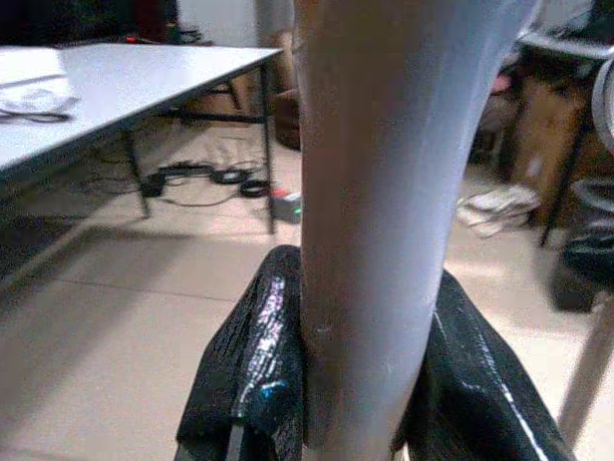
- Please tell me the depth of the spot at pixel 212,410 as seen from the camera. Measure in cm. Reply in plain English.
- The distance from the camera to the spot at pixel 212,410 is 5.5 centimetres.
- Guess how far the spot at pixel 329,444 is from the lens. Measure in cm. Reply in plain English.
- In camera coordinates, the spot at pixel 329,444 has a depth of 6.9 centimetres.
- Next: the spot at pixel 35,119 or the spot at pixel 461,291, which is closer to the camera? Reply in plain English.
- Of the spot at pixel 35,119 and the spot at pixel 461,291, the lower depth value goes to the spot at pixel 461,291.
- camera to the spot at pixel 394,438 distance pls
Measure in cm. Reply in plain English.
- The camera's distance to the spot at pixel 394,438 comes out to 6.7 centimetres.
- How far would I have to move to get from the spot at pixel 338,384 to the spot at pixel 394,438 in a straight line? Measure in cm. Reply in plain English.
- The spot at pixel 394,438 lies at a distance from the spot at pixel 338,384 of about 1.5 centimetres.
